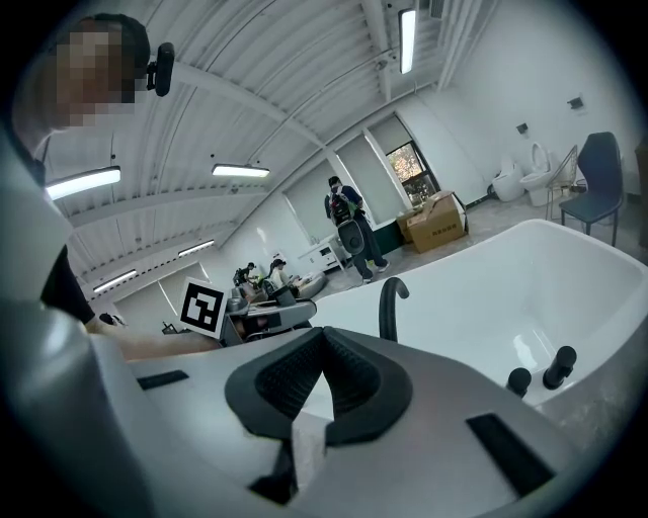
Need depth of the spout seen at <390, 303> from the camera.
Roughly 20.4 cm
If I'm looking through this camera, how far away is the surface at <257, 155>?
Roughly 233.9 cm
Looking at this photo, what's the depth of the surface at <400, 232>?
Roughly 272.9 cm
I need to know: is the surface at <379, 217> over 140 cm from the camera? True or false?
True
